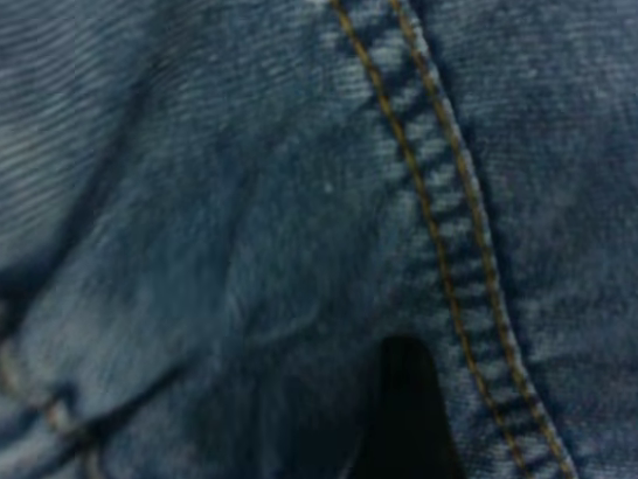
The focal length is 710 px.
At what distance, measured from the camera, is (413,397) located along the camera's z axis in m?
0.10

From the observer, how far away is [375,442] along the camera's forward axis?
0.09 metres

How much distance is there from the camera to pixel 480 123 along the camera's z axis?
0.12 meters

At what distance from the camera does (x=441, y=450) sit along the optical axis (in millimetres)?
91

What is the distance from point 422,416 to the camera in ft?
0.33
